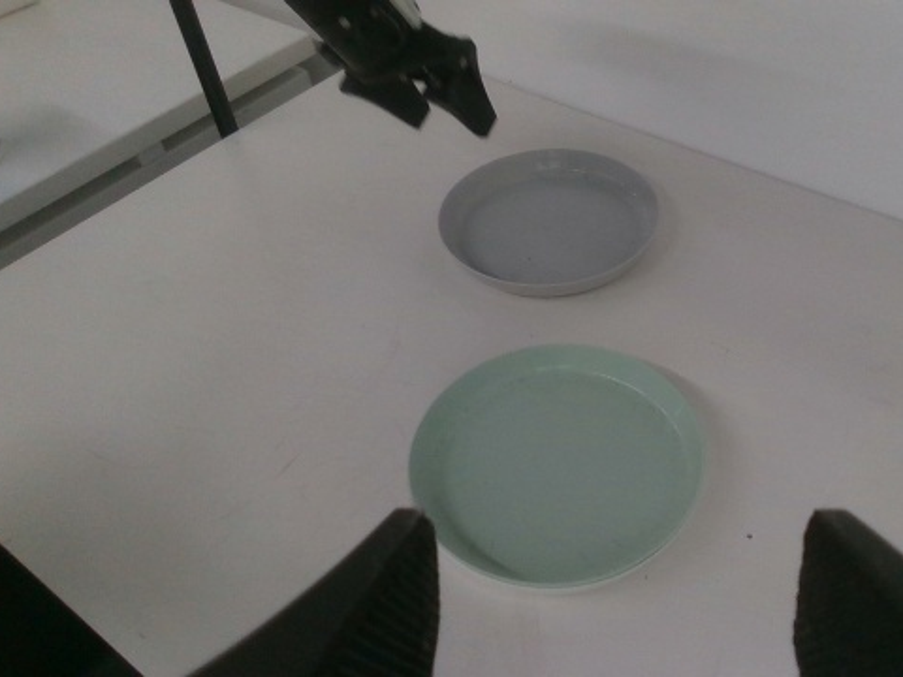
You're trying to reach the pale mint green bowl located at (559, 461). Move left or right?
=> left
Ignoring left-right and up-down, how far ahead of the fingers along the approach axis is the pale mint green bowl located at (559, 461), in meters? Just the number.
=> 0.384
